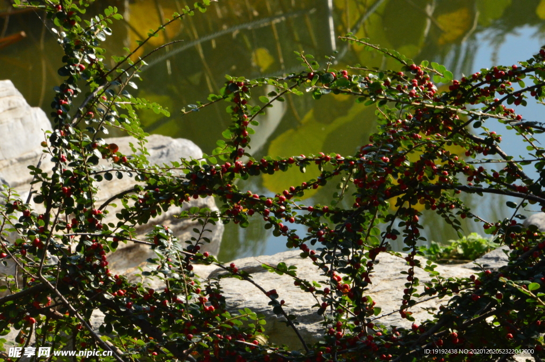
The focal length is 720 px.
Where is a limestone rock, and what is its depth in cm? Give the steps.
Position in the image: (304, 301)
Edge pixels: (223, 294), (470, 272)
Span in pixels = √((470 − 223)² + (294 − 272)²) = 248 px
Actual span ≈ 50.0 cm
Depth = focal length × actual span / span in pixels = 720 × 50.0 / 248 = 145.2 cm
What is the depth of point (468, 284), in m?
1.076
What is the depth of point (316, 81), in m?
1.073
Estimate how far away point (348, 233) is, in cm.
104.8
